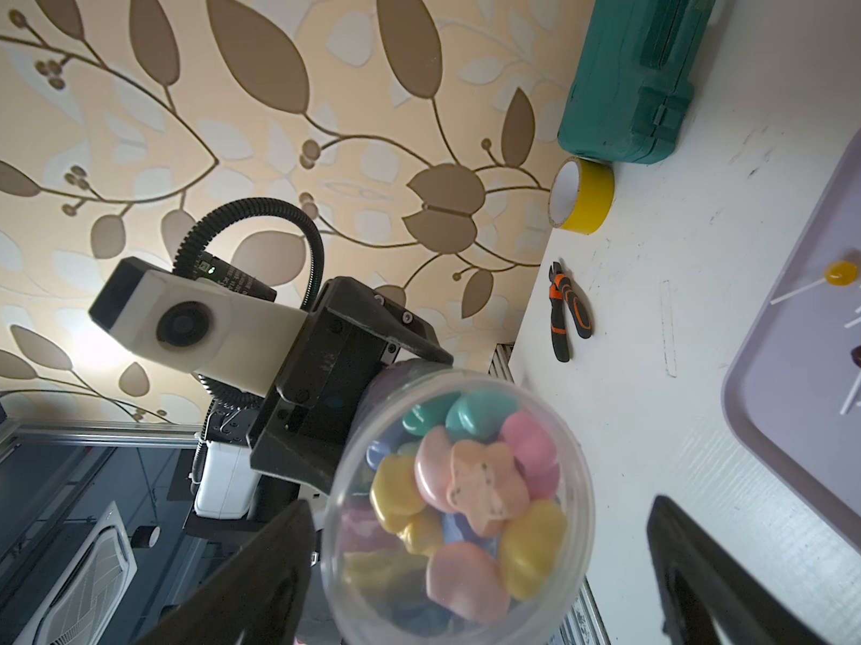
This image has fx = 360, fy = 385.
Is a left pan the correct fix for the tray @ (852, 464) being off-centre?
1. no 2. yes
1. no
To look directly at the green case @ (629, 97), should a person facing the camera head-on turn left or right?
1. left 2. right
1. left
